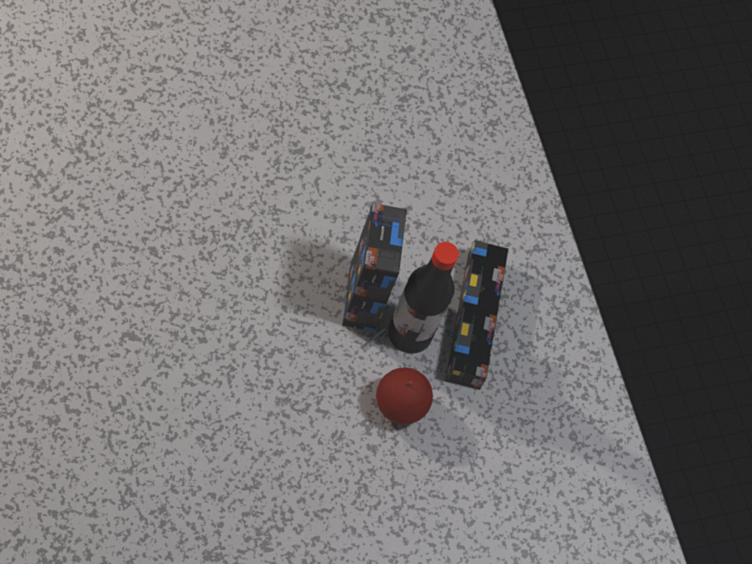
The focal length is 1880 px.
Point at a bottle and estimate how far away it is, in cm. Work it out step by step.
Position in the image: (424, 301)
Edges: (405, 287), (447, 306)
Size in pixels = √((447 − 405)² + (306 − 287)²) = 46 px
Physical size ≈ 5.8 cm
Depth = focal length × physical size / size in pixels = 1880 × 5.8 / 46 = 237.0 cm
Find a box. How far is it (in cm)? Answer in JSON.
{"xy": [374, 266], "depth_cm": 230.2}
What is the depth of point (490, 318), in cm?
244.9
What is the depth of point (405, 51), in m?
2.662
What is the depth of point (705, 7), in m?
3.869
